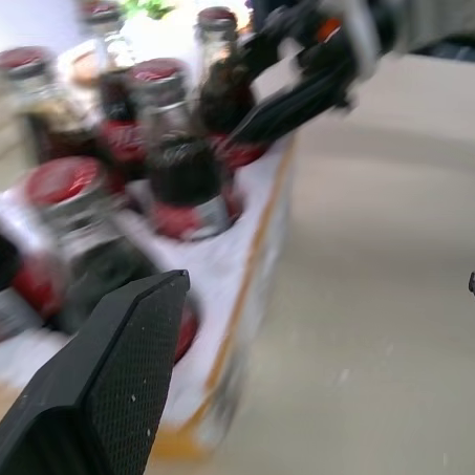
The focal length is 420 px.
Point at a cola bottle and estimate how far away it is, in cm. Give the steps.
Location: (195, 204)
Edge pixels: (136, 66), (207, 237)
Size in pixels = √((207 - 136)² + (237 - 66)²) = 185 px
Physical size ≈ 9.7 cm
Depth = focal length × physical size / size in pixels = 420 × 9.7 / 185 = 22.0 cm
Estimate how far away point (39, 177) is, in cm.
15.0
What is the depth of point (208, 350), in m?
0.19
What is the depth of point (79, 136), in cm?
24.8
